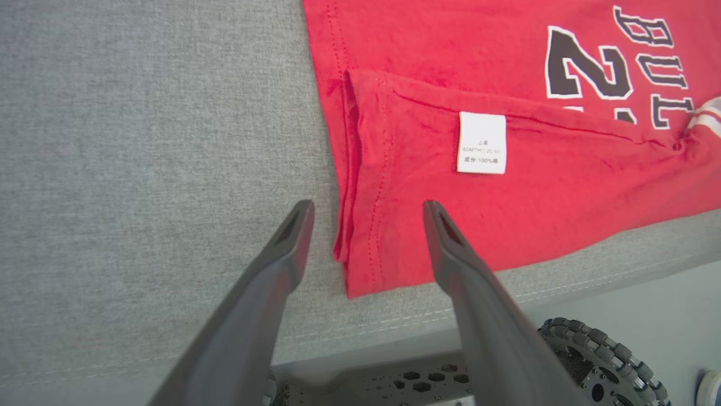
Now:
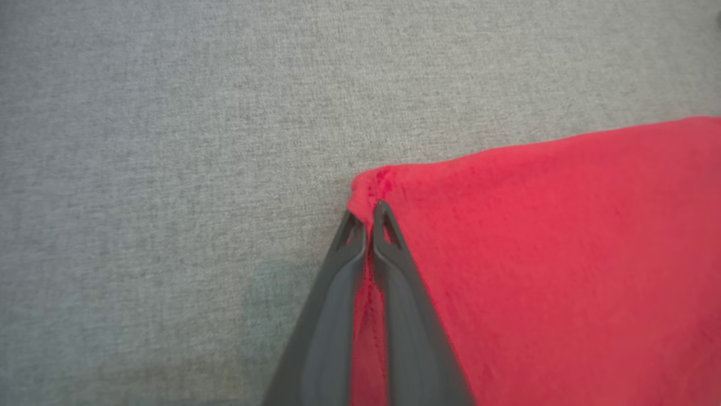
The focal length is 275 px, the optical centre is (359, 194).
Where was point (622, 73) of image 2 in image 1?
out of view
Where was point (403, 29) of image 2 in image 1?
out of view
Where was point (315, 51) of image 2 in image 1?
out of view
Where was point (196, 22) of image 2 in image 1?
out of view
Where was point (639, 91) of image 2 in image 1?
out of view
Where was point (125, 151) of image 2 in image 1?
out of view
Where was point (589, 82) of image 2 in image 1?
out of view
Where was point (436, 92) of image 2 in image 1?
out of view
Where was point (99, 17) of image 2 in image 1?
out of view
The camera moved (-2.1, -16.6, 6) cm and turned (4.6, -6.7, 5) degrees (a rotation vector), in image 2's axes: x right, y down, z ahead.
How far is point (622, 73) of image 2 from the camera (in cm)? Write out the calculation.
Match in image 1: out of view, so can't triangulate
Depth by eye: about 14.0 cm
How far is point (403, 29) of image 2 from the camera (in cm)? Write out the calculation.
Match in image 1: out of view, so can't triangulate
Depth by eye: about 13.3 cm
